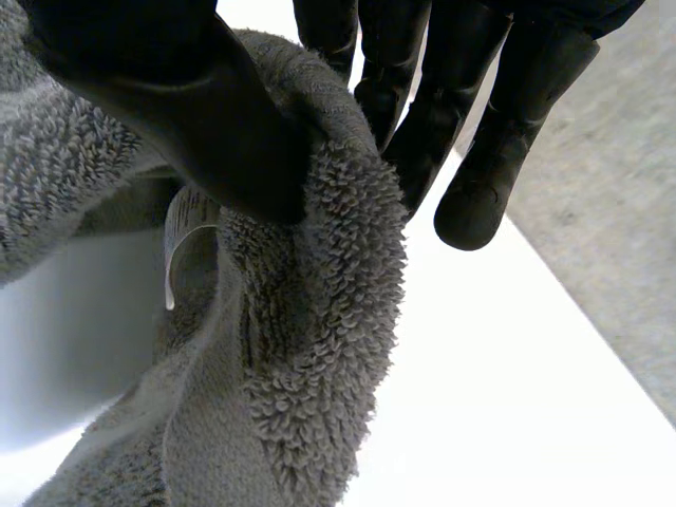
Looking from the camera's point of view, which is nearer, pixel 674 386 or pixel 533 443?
pixel 533 443

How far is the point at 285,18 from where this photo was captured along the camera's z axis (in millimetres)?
693

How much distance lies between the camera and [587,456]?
0.467 meters

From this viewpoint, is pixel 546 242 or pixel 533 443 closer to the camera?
pixel 533 443

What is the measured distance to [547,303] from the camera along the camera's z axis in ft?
2.004

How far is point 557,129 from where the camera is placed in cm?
61.9

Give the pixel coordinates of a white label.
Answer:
(170, 301)

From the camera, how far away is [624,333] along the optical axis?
0.611m

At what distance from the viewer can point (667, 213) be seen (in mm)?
546

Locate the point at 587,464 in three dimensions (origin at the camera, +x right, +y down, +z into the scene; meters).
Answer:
(0.283, 0.240, 0.460)

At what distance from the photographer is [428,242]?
550mm

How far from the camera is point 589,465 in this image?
0.460 m

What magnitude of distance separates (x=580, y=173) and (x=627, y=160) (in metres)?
0.060

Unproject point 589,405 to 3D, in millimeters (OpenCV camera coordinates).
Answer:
(324, 197, 523)

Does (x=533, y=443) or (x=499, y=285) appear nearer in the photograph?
(x=533, y=443)

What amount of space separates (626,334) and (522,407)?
0.270 meters

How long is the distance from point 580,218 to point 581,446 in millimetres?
324

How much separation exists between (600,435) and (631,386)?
0.486ft
